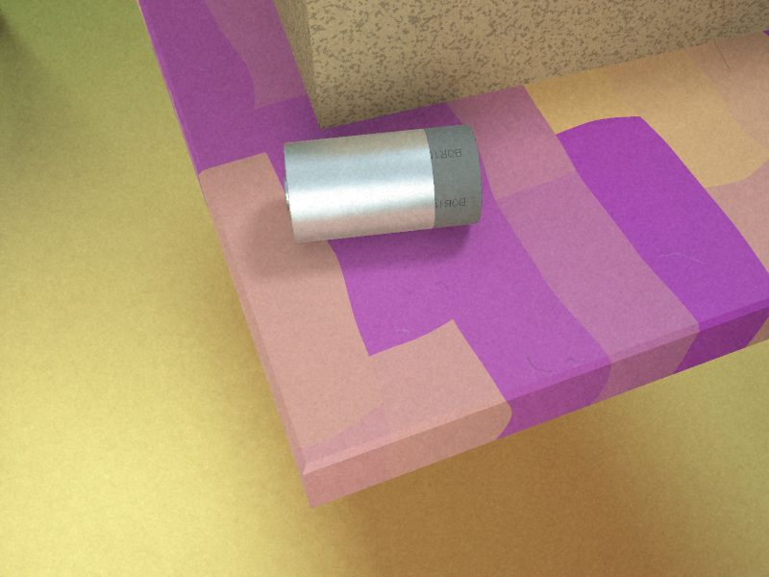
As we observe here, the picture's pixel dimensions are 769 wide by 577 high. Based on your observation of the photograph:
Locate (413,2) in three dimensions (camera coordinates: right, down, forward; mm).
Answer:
(10, -96, 284)

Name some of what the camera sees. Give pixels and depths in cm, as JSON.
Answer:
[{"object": "battery", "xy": [383, 183], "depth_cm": 26.2}]

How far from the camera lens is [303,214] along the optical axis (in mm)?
263

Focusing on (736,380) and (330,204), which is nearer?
(330,204)

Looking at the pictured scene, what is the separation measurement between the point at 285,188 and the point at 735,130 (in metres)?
0.17

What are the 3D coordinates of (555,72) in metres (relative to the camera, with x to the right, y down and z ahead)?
(0.067, -0.085, 0.330)

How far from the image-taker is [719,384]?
3.656ft

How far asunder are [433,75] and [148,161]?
1141 millimetres

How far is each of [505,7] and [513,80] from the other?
0.117 feet

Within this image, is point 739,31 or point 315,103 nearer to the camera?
point 315,103

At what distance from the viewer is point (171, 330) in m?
1.18

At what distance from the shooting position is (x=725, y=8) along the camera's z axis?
0.33 metres

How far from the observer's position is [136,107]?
4.747 ft

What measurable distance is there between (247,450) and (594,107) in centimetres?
84.0

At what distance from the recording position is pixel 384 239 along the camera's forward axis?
28.6 centimetres

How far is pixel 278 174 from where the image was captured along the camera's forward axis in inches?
11.98

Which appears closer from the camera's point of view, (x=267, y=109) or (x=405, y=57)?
(x=405, y=57)

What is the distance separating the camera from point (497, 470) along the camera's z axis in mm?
1050
